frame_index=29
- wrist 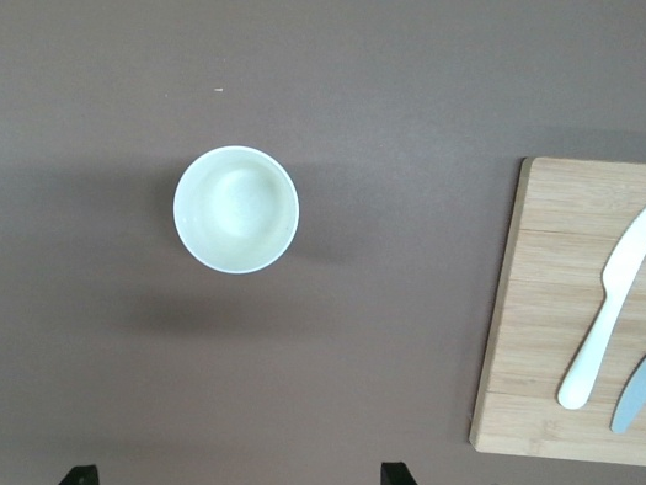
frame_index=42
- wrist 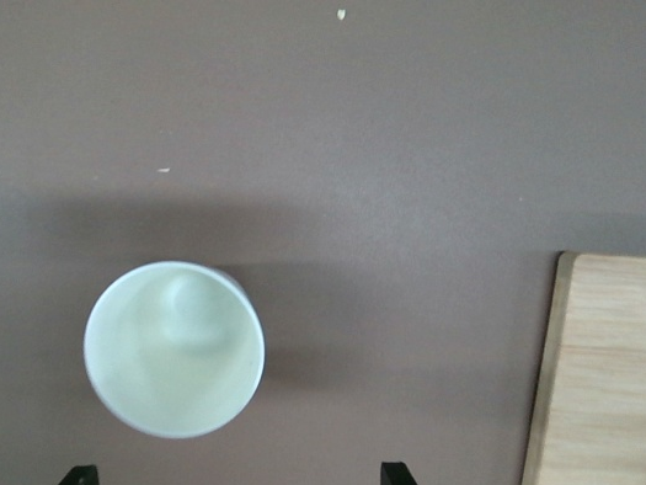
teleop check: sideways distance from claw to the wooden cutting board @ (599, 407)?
right: 20 cm

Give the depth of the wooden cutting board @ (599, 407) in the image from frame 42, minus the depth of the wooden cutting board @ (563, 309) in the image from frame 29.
-9 cm

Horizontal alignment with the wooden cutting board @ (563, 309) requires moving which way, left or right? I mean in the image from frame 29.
right

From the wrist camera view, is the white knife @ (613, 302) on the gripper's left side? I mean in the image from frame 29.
no

